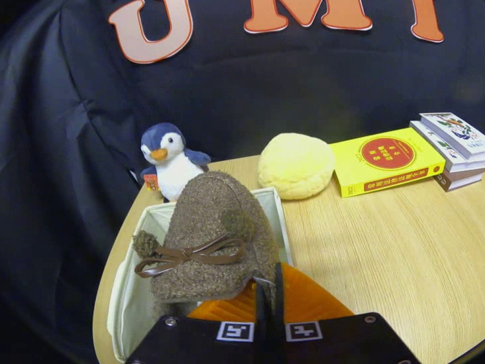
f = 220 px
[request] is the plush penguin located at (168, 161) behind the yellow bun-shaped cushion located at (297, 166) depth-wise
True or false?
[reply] True.
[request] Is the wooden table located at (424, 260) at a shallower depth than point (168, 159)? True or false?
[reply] True.
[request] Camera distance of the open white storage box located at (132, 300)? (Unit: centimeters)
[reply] About 19.0 centimeters.
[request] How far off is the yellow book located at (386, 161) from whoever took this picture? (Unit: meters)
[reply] About 0.400 meters.
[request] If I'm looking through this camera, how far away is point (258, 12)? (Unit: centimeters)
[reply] About 40.0 centimeters.
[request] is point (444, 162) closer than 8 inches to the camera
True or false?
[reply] False.
